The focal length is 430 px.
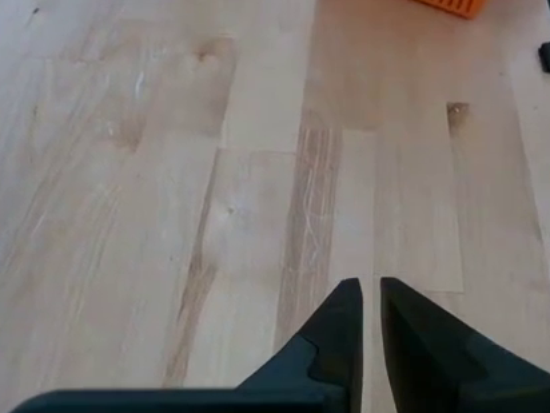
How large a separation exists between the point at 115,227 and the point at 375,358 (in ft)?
0.491

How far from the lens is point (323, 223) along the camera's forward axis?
233 mm

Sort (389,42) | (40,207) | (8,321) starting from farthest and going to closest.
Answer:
(389,42)
(40,207)
(8,321)

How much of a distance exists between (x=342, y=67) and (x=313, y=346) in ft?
0.836

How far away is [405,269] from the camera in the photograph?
8.53 inches

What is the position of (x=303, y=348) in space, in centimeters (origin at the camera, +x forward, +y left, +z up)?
(6.9, -0.5, -2.3)

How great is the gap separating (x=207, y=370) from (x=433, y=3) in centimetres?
29.6

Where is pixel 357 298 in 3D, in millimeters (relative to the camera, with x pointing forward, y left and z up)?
(91, -18, -20)

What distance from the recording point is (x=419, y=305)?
0.275 feet

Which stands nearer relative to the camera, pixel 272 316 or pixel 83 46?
pixel 272 316

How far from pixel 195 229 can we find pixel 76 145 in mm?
95

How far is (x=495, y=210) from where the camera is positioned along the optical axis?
0.230 meters

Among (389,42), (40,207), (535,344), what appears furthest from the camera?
(389,42)

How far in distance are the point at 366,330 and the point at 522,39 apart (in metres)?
0.249

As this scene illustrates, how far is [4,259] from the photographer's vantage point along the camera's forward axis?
23.4cm

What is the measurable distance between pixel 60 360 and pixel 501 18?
0.359m

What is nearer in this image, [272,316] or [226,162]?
[272,316]

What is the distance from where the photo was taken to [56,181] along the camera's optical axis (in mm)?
257

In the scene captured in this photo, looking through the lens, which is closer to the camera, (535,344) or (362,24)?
(535,344)

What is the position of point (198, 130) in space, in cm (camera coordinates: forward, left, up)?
(27.1, 4.5, 4.6)

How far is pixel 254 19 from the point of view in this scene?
32.1 cm

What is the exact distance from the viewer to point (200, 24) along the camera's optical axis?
12.62 inches

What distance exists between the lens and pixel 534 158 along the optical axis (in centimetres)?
24.6
